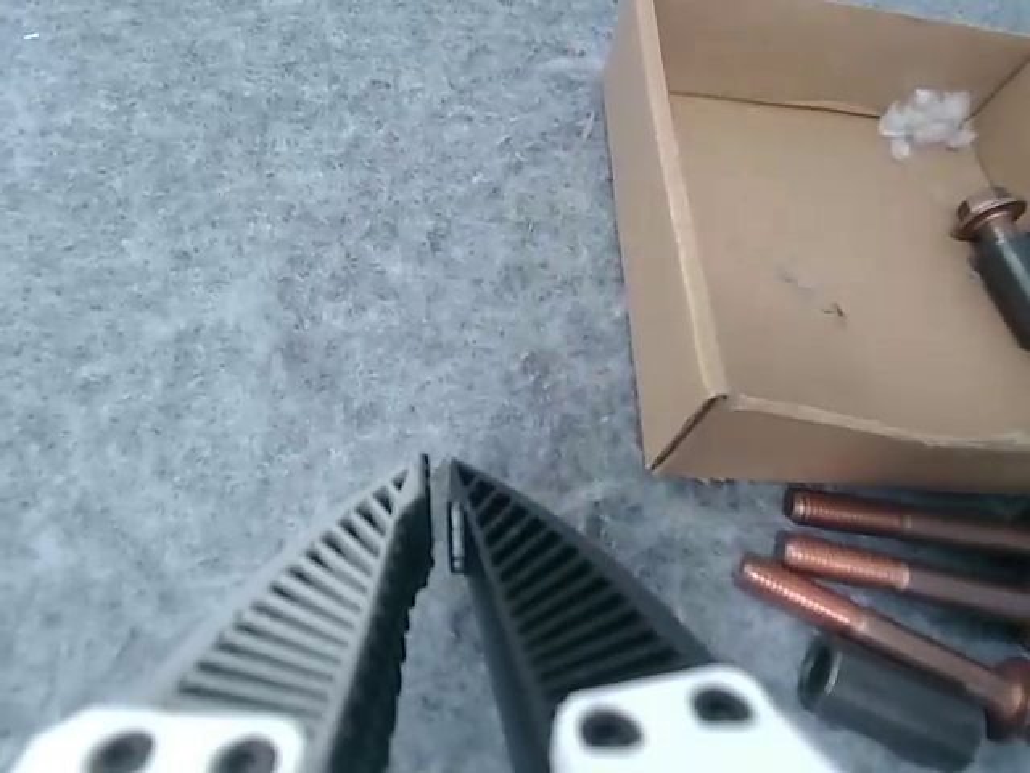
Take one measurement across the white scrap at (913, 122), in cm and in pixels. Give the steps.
Real span ≈ 3.4 cm
Opposite edges: (880, 130), (971, 111)
Apparent span = √((971 - 880)² + (130 - 111)²) = 93 px
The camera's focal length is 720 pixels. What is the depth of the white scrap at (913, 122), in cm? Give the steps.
Depth = focal length × real span / apparent span = 720 × 3.4 / 93 = 26.3 cm
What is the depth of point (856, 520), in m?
0.189
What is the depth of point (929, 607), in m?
0.187
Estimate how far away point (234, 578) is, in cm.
16.9
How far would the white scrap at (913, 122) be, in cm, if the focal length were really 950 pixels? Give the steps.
Depth = focal length × real span / apparent span = 950 × 3.4 / 93 = 34.7 cm
